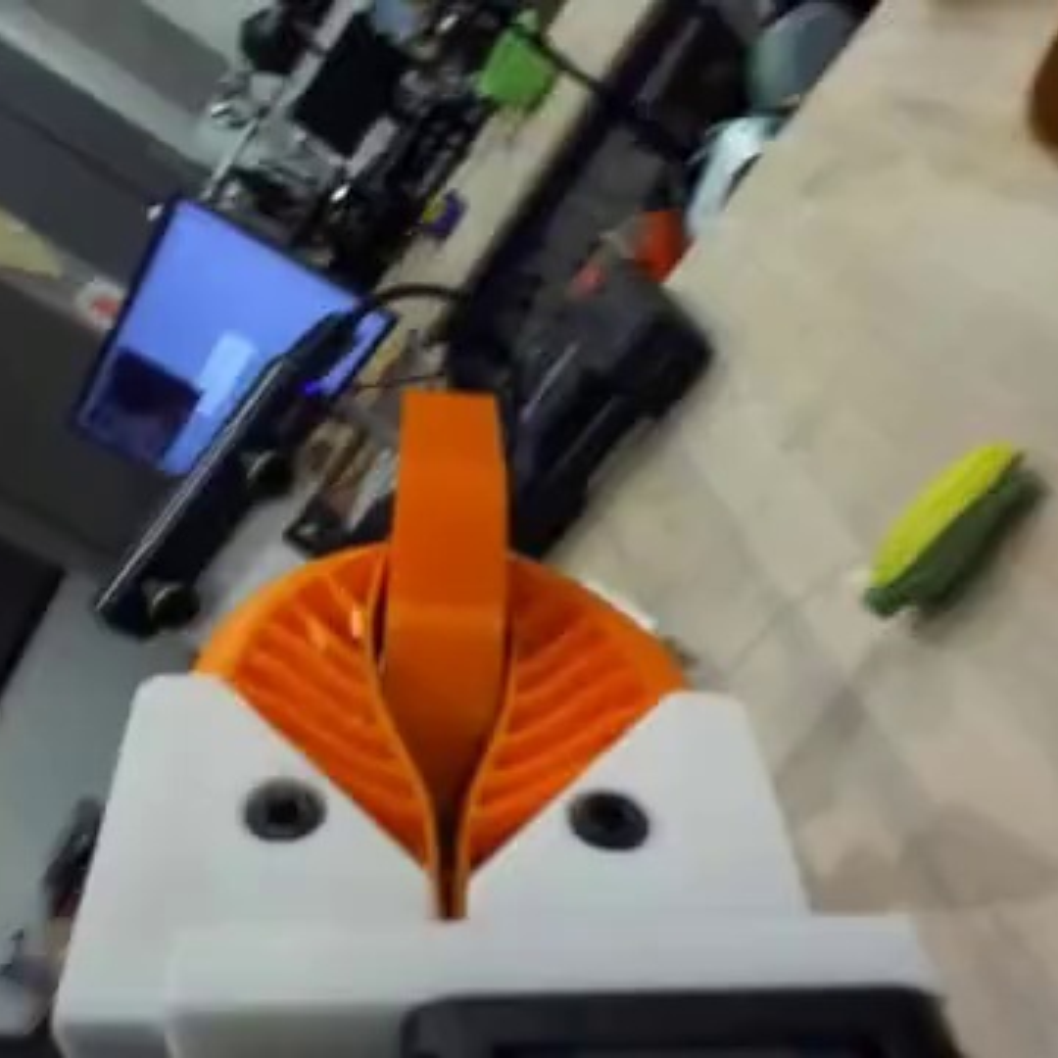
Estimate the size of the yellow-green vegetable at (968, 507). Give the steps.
Physical size ~ 9.1 cm
Edge pixels: (876, 612), (1020, 450)
Size in pixels = sqrt((1020 - 876)**2 + (612 - 450)**2) = 217 px
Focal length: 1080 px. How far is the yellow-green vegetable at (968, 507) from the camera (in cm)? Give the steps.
Distance = focal length * physical size / size in pixels = 1080 * 9.1 / 217 = 45.3 cm
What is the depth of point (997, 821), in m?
0.399
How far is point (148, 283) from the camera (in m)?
1.652
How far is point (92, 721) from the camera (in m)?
3.234
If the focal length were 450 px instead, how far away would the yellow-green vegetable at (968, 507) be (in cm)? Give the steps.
Distance = focal length * physical size / size in pixels = 450 * 9.1 / 217 = 18.9 cm
